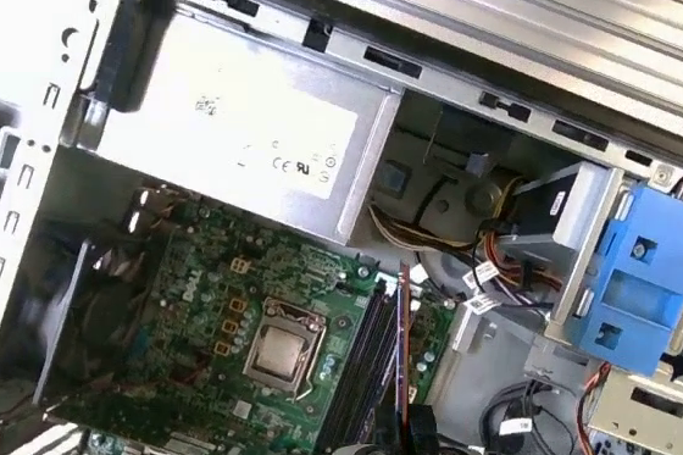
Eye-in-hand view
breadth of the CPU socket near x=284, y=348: 0.050 m
